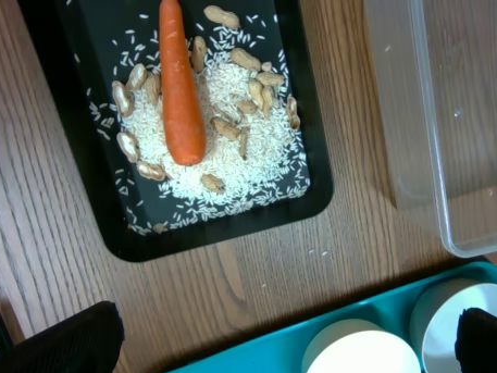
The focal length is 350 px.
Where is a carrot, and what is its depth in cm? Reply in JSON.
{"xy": [184, 123], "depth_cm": 26.8}
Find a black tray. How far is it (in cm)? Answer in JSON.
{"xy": [63, 32], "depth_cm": 26.6}
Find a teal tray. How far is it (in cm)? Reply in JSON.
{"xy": [259, 365], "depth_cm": 35.3}
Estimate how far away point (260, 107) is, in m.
0.299
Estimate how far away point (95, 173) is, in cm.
27.3
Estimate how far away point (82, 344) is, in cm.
7.8
